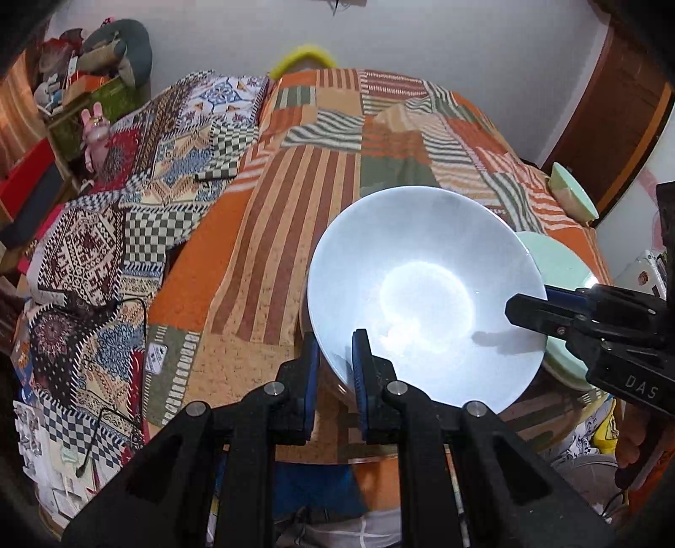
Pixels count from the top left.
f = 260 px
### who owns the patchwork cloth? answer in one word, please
unknown

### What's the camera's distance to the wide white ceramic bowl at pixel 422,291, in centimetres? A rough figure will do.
Close to 17 cm.

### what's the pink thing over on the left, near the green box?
a pink bunny toy

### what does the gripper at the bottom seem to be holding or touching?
its jaws are at the rim of a big white dish.

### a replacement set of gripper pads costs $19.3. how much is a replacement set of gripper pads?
$19.3

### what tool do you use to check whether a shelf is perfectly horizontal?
a spirit level

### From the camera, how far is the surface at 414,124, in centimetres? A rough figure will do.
Around 44 cm.

